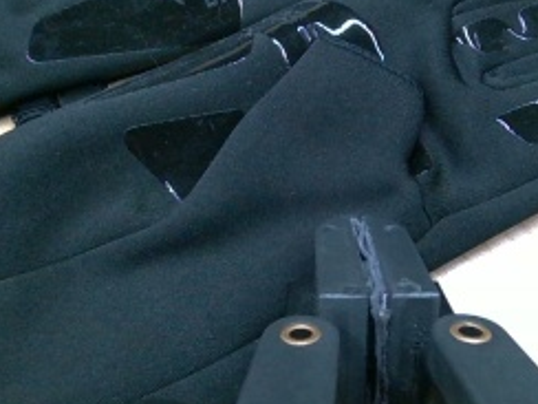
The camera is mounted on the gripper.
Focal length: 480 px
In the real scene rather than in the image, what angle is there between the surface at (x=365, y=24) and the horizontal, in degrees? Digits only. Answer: 15
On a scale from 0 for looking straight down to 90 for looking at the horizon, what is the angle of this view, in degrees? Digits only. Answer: 30
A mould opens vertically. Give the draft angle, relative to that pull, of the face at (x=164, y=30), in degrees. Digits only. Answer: 85
